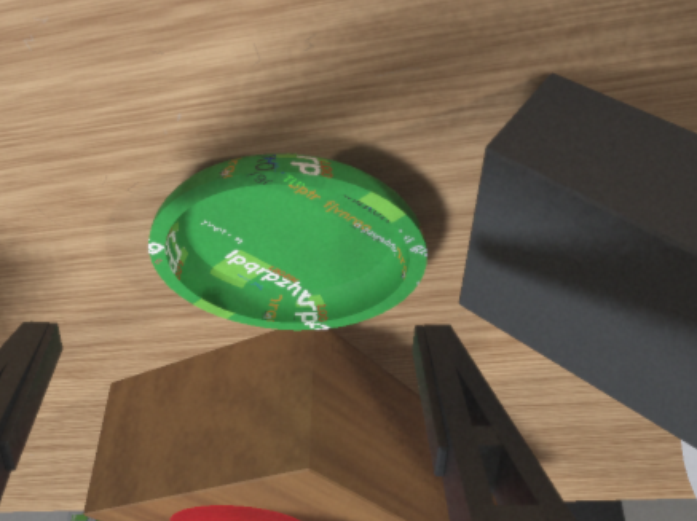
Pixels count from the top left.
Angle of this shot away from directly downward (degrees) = 56
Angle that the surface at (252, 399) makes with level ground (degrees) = 90
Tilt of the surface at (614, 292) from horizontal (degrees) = 37
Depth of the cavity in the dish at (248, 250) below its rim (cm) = 0.7
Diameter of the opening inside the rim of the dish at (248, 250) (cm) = 4.9
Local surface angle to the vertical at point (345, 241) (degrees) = 90
